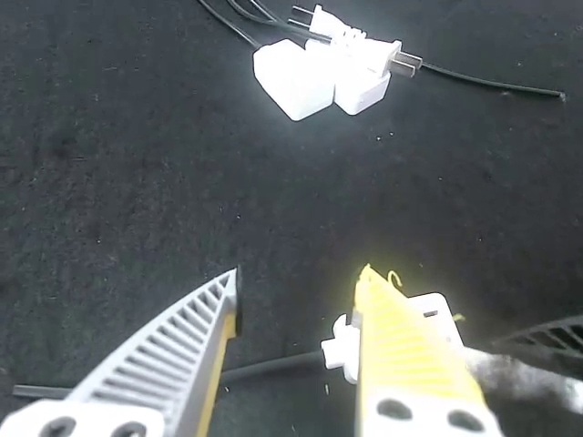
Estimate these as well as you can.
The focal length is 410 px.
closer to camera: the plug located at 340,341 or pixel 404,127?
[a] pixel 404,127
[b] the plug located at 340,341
b

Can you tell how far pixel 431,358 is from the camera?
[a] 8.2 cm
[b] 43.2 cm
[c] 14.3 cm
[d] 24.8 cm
a

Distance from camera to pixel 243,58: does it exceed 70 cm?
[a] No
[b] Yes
a

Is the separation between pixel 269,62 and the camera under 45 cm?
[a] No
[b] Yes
b

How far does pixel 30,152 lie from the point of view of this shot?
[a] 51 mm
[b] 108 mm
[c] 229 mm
c

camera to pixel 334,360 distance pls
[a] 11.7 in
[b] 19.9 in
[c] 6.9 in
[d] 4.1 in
c

